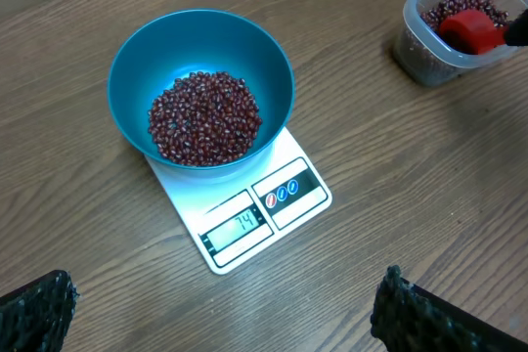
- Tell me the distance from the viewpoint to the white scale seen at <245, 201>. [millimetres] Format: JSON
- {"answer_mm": 334}
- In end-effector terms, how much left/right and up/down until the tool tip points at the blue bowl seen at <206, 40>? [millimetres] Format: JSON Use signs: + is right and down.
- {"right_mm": -24, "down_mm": -54}
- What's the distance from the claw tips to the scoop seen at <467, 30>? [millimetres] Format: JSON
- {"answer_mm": 432}
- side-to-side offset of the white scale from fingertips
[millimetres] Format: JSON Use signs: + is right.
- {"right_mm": 18}
